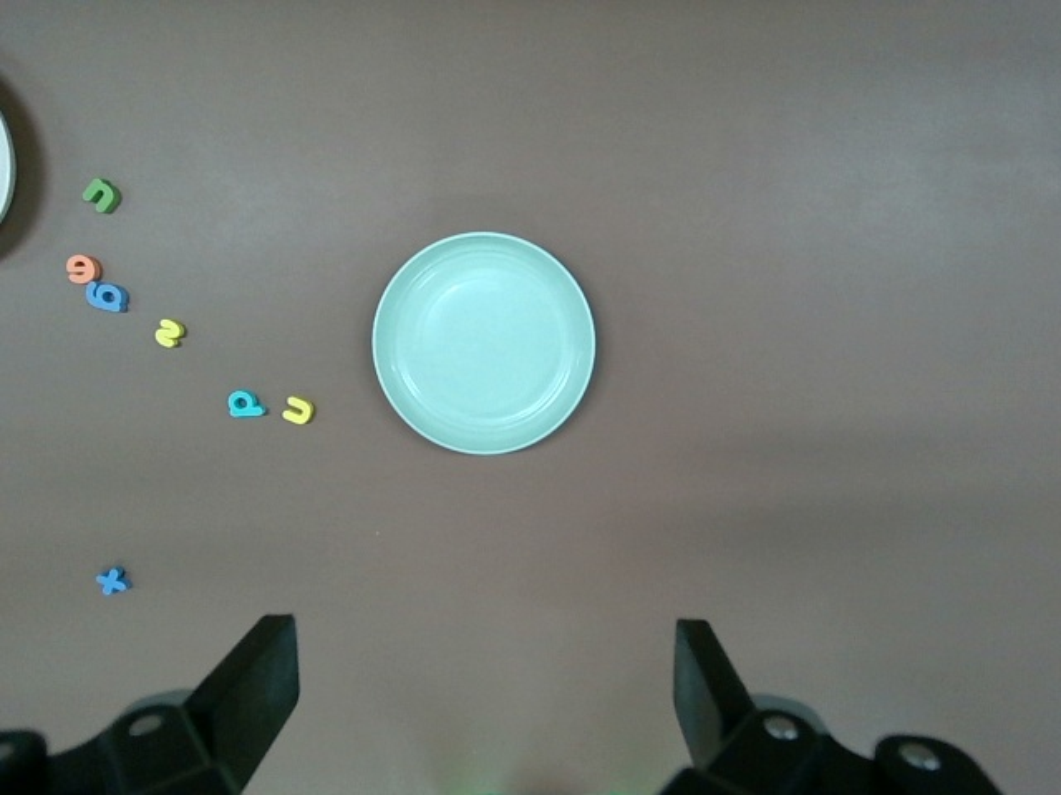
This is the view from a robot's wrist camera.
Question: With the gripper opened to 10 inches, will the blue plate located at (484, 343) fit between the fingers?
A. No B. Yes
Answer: B

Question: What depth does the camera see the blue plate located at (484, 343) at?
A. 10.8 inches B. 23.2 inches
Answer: B

